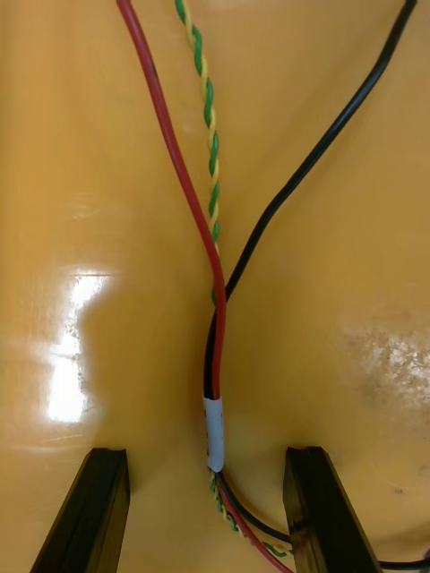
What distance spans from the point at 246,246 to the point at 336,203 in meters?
0.021

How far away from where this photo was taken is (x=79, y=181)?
7.6 cm

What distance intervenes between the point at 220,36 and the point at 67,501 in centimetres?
10.5

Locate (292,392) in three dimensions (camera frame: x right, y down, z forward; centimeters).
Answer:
(2.2, 2.8, 9.3)

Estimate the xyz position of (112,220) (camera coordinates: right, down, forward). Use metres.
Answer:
(-0.021, -0.015, 0.079)

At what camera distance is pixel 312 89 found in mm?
70

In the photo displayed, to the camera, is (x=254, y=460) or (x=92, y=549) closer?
(x=92, y=549)

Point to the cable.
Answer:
(218,340)

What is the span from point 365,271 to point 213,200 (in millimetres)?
39

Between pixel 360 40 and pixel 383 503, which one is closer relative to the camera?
pixel 360 40

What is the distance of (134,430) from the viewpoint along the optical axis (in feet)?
0.320

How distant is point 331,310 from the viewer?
8.5 centimetres

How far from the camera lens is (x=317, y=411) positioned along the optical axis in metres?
0.095

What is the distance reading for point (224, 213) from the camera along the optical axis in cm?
7.8

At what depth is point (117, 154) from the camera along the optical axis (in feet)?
0.243

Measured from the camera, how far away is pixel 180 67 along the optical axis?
0.225 ft

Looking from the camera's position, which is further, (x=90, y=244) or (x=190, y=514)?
(x=190, y=514)
